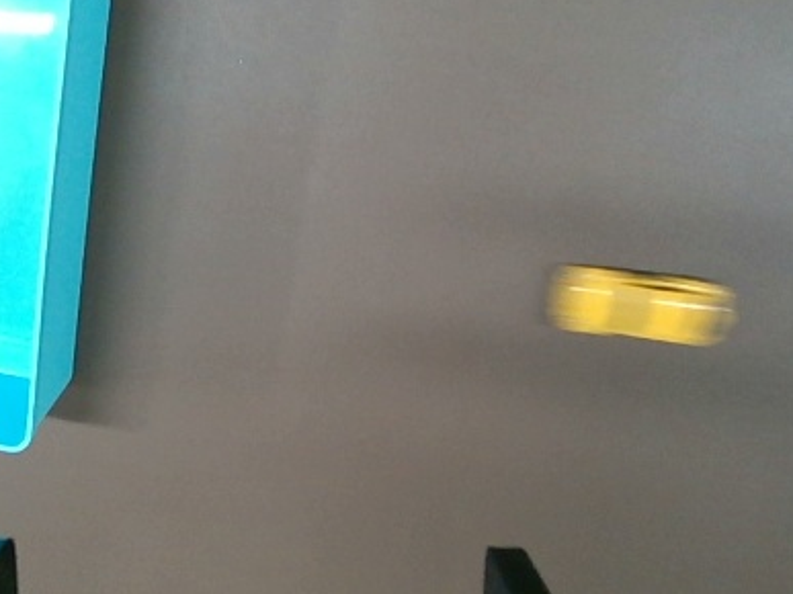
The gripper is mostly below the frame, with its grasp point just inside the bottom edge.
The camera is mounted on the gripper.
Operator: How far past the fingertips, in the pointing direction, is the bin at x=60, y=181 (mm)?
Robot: 355 mm
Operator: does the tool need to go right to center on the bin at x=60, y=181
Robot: Nope
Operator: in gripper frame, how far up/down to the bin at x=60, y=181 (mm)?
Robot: 102 mm up
